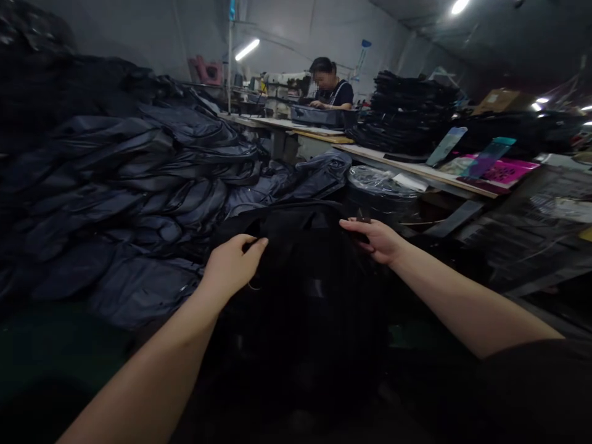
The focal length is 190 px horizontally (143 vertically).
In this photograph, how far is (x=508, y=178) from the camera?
32.08 inches

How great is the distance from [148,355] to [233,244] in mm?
172

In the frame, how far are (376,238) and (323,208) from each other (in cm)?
10.4

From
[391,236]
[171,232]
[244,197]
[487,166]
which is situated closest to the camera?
[391,236]

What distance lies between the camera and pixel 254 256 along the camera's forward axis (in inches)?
10.94

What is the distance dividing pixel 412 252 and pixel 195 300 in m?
0.298

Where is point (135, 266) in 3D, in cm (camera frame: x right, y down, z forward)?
(-72.7, 27.0, 87.4)

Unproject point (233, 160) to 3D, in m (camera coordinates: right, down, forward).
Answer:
(-0.369, -0.486, 1.162)

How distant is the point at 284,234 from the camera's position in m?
0.330

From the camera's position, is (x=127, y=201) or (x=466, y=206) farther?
(x=127, y=201)

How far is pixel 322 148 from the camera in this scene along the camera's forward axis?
1217 mm

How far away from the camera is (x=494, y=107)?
2037mm

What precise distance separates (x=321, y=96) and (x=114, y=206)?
1954mm

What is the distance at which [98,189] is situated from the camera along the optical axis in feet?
3.367

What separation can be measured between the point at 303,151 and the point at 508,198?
1.327m

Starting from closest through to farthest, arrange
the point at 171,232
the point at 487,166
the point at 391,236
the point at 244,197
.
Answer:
the point at 391,236, the point at 487,166, the point at 171,232, the point at 244,197

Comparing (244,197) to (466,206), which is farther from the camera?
(244,197)

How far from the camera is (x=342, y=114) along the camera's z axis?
1.268m

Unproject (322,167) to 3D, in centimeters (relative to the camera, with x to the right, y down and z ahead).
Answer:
(12.5, -33.4, 91.5)

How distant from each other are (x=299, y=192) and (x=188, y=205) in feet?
1.955

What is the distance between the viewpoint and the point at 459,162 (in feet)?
2.722

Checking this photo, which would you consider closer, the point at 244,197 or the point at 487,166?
the point at 487,166

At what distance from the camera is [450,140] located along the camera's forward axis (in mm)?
824
